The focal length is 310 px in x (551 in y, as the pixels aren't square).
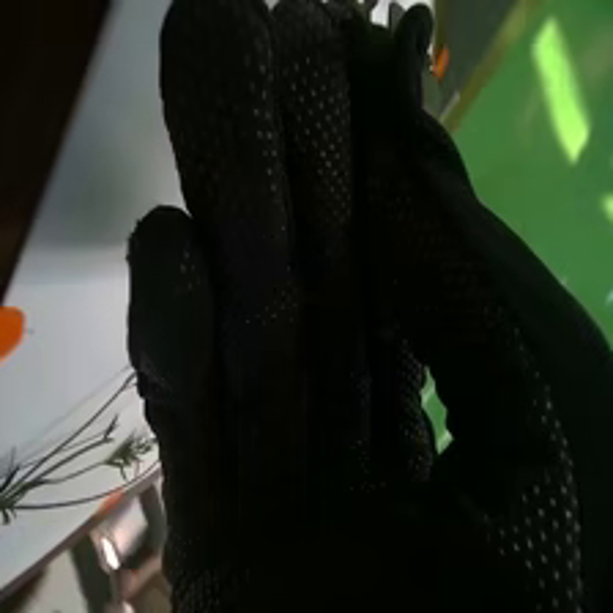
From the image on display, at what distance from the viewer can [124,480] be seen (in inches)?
9.19

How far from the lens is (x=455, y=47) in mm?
259

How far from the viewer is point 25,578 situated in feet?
0.645

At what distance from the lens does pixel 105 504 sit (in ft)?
0.763

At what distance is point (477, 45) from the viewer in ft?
0.998

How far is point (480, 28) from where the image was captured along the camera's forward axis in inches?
11.03

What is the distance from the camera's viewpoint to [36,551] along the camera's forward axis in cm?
19.1

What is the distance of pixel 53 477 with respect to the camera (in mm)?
165
